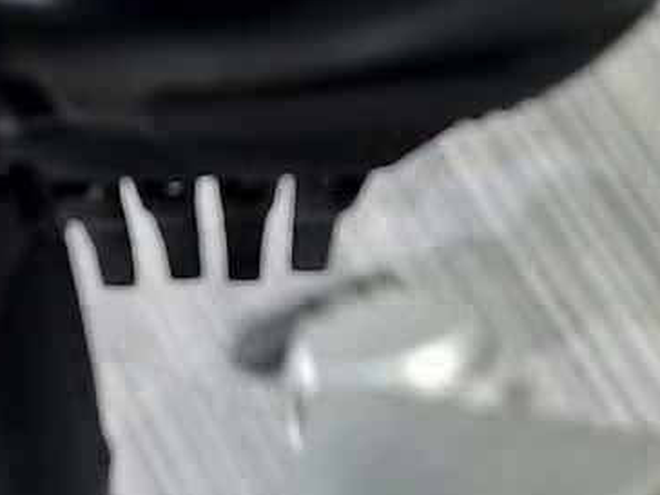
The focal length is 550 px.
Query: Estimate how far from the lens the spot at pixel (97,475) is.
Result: approximately 6.9 cm
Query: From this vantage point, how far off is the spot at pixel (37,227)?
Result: approximately 6.1 cm
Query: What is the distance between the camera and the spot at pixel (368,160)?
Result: approximately 7.5 cm
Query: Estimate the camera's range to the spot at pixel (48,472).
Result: approximately 5.8 cm
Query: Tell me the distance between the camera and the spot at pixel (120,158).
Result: approximately 6.5 cm
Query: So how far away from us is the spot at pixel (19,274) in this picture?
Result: approximately 5.6 cm
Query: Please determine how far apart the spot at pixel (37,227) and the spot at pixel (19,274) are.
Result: approximately 0.7 cm
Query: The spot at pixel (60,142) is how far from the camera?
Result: approximately 5.9 cm
